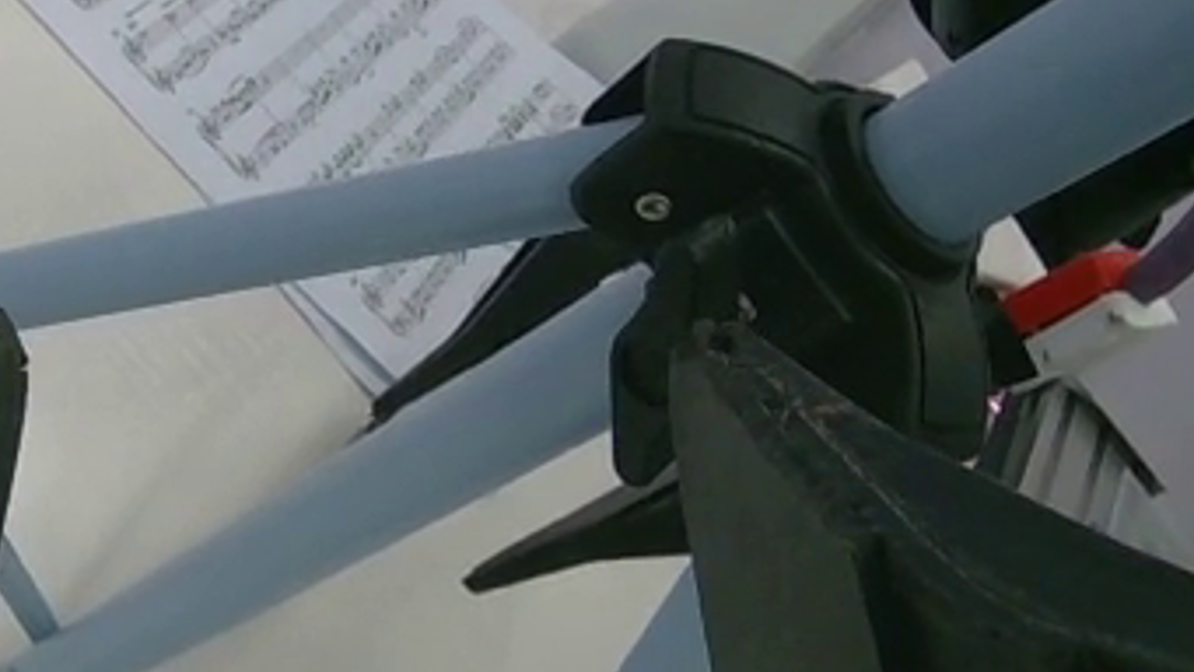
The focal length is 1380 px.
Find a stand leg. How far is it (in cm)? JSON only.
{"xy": [530, 404], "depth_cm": 21.2}
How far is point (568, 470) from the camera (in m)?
0.542
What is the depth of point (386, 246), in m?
0.192
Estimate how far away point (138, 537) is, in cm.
41.4
